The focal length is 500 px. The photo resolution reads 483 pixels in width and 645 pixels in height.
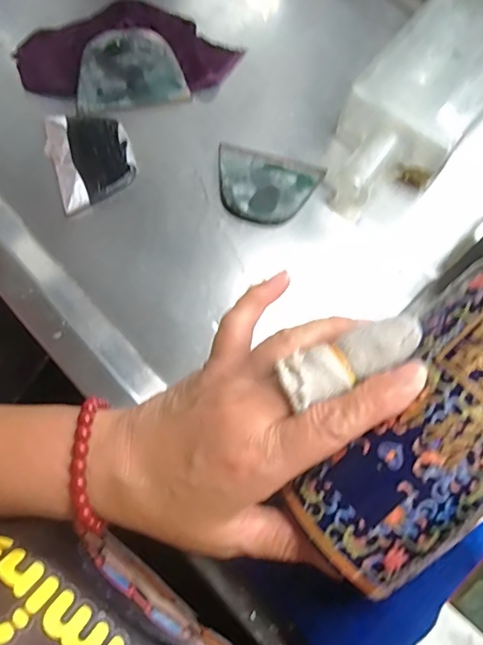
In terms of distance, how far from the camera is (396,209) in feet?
1.30

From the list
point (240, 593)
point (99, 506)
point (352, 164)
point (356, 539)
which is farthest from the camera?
point (352, 164)

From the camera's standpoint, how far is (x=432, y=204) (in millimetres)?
399

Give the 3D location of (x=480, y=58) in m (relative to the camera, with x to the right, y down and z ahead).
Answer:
(0.180, -0.198, 0.373)

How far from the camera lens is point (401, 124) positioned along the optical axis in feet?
1.21

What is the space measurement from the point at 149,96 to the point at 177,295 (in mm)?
173

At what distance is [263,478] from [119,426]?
80 millimetres

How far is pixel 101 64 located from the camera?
0.39 metres

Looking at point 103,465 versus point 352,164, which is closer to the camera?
point 103,465

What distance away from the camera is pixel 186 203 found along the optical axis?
38.2cm

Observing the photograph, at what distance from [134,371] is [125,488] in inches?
4.77

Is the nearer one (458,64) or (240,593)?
(240,593)

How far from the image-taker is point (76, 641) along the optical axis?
20.0 cm

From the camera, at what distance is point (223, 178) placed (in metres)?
0.38

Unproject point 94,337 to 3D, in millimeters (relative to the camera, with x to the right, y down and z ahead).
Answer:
(-100, 10, 343)

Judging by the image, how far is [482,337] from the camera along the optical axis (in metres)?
0.21

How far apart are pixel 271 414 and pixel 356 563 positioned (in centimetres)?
7.1

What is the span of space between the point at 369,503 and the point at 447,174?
0.31 metres

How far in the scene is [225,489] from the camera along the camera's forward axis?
0.21 m

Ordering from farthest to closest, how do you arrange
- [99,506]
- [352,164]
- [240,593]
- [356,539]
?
[352,164] > [240,593] > [99,506] > [356,539]

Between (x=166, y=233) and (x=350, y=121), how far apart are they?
0.533 feet

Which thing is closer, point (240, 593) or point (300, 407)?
point (300, 407)

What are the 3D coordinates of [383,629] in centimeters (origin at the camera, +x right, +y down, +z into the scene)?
(7.1, 15.4, 25.2)
